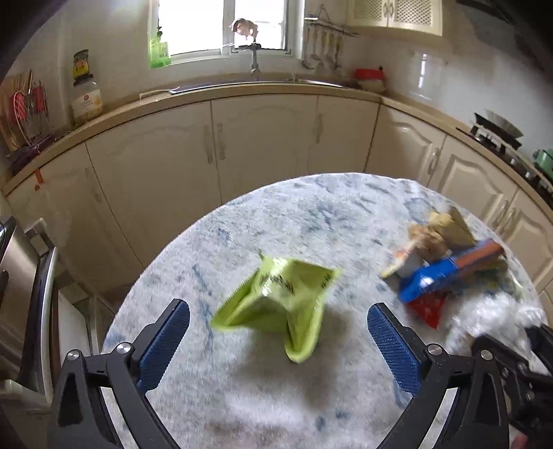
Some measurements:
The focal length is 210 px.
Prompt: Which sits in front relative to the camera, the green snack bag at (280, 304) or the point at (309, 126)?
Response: Looking at the green snack bag at (280, 304) and the point at (309, 126), the camera sits closer to the green snack bag at (280, 304).

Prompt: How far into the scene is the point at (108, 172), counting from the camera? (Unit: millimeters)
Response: The camera is separated from the point at (108, 172) by 550 mm.

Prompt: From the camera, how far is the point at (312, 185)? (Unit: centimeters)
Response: From the viewpoint of this photo, the point at (312, 185) is 27.8 cm away.

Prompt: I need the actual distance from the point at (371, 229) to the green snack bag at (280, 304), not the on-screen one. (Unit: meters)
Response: Taking depth into account, the point at (371, 229) and the green snack bag at (280, 304) are 0.151 m apart.

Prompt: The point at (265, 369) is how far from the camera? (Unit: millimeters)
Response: The camera sees the point at (265, 369) at a depth of 122 mm.

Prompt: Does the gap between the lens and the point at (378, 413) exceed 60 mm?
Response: Yes.

